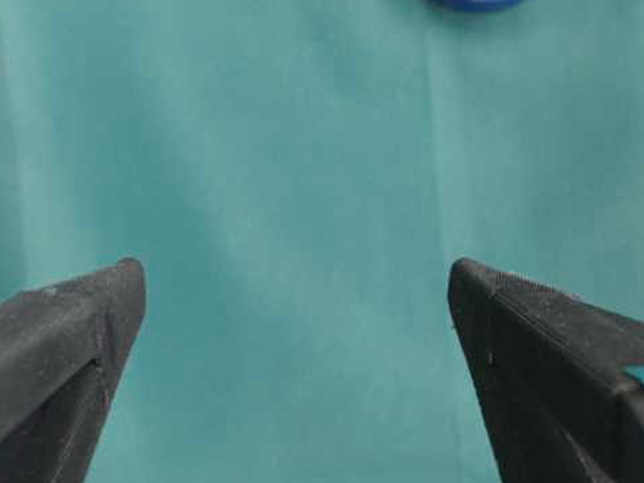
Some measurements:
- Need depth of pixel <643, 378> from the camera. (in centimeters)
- 9.9 cm
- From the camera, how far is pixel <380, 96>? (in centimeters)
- 38.5 cm
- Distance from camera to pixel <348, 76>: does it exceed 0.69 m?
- no
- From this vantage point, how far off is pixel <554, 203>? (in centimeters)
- 38.5 cm
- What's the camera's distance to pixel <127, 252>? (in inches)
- 14.8 in
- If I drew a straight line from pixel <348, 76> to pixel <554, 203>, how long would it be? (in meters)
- 0.107 m
